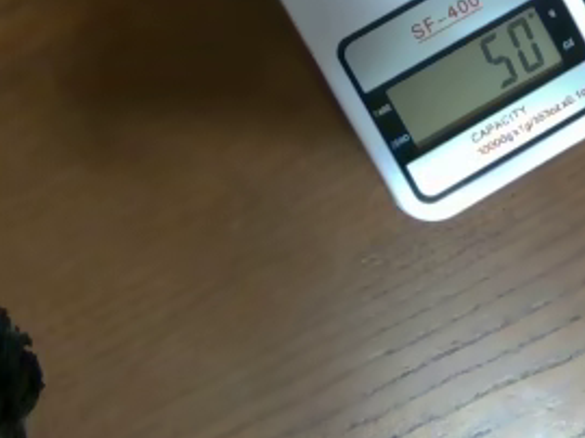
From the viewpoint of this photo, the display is 0.210 meters away.
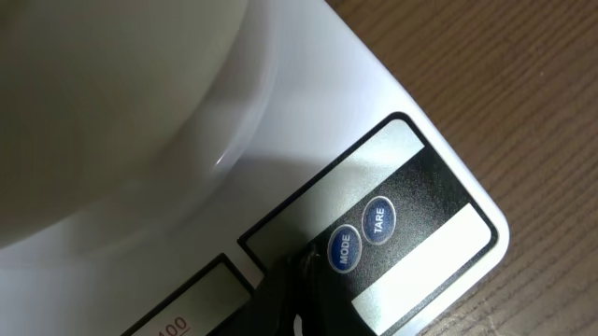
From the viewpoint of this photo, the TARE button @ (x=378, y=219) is 0.096 meters away.
